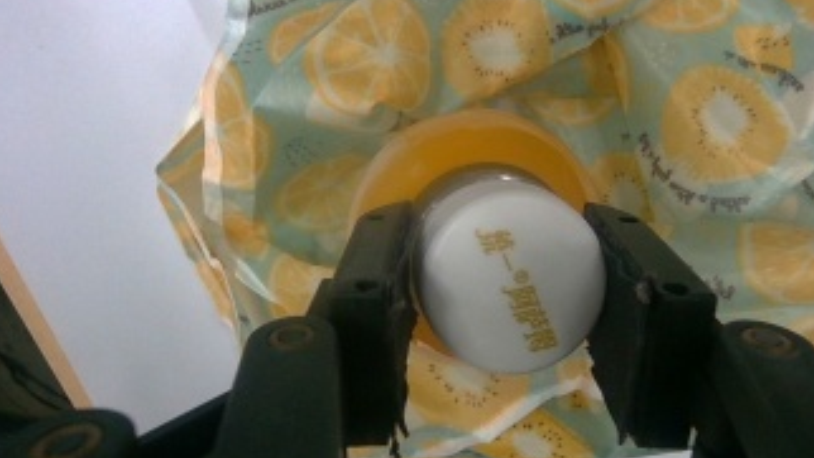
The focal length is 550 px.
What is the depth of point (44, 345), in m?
0.278
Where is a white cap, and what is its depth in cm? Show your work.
Position in the image: (511, 272)
Endpoints: (509, 178), (509, 370)
Span in pixels = 370 - 178 = 192 px
Actual span ~ 3.3 cm
Distance from the camera = focal length * actual span / span in pixels = 550 * 3.3 / 192 = 9.5 cm
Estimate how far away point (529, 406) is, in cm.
21.1
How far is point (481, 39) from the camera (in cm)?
20.6
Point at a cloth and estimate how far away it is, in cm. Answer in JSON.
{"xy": [688, 41], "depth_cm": 21.8}
